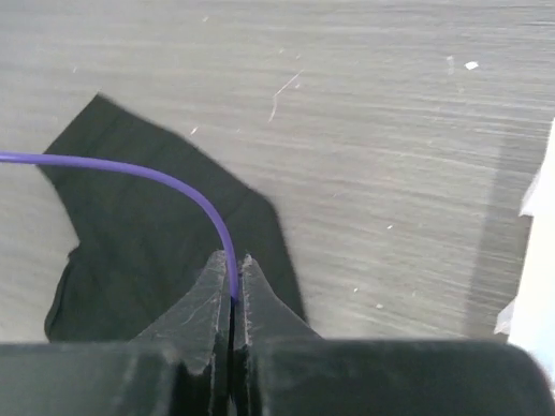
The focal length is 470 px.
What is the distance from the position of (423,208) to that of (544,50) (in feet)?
0.57

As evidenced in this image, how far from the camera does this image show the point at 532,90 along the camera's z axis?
39.4 cm

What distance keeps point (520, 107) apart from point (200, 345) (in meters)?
0.39

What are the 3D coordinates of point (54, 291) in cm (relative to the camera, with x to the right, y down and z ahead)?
(-22.0, 8.2, 44.0)

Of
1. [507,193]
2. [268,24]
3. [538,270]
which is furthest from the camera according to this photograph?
[268,24]

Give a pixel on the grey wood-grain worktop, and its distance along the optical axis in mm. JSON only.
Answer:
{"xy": [438, 109], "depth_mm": 409}

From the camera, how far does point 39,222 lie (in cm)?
47.7

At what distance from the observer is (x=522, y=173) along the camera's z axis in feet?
1.22

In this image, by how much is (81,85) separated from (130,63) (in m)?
0.07

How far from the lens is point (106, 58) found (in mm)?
541

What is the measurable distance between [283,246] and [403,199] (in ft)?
0.34

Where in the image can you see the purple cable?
(116, 166)

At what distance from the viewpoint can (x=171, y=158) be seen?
458 millimetres

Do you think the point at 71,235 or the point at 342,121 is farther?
the point at 71,235

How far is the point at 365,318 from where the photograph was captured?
36.0 centimetres

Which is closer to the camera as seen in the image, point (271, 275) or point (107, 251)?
point (271, 275)

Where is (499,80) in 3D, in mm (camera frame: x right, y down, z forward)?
(187, -107, 405)

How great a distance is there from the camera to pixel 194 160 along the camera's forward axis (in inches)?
17.78

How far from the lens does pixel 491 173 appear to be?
0.38 metres
